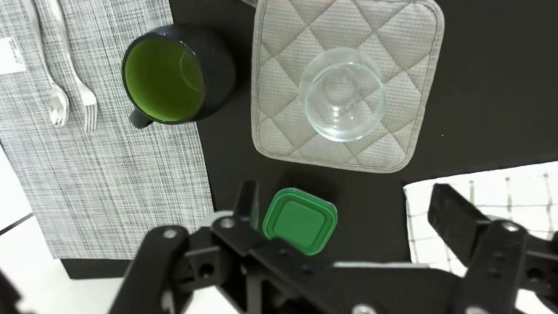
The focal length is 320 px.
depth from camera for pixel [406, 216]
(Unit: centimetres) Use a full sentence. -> Along the camera's viewing axis, pixel [406, 216] is 44.2cm out.
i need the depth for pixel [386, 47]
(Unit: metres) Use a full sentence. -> The range from the camera to pixel [386, 47] is 0.358m.
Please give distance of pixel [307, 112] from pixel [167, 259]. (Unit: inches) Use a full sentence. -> The actual distance between pixel [307, 112] and pixel [167, 259] is close to 12.4in.
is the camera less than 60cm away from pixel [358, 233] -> Yes
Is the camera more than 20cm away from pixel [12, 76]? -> Yes
